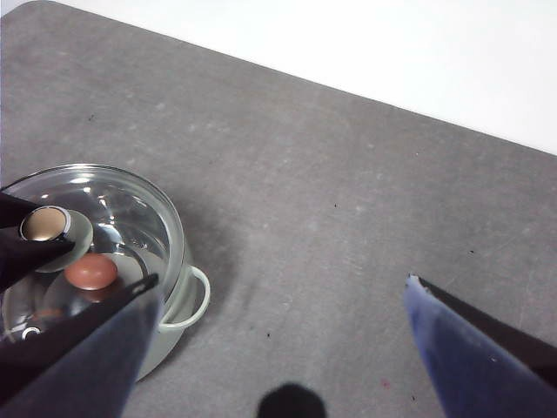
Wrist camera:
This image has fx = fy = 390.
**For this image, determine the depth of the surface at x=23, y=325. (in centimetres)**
around 43.5 cm

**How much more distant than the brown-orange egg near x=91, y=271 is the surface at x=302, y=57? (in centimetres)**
around 34.0 cm

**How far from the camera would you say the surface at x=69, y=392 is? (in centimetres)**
around 8.0 cm

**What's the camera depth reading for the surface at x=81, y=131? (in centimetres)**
around 67.5 cm

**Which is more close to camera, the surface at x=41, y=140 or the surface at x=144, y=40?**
the surface at x=41, y=140

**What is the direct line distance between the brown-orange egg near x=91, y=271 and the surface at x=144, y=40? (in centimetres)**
around 58.4 cm

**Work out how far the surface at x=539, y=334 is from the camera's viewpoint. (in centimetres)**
around 54.9 cm

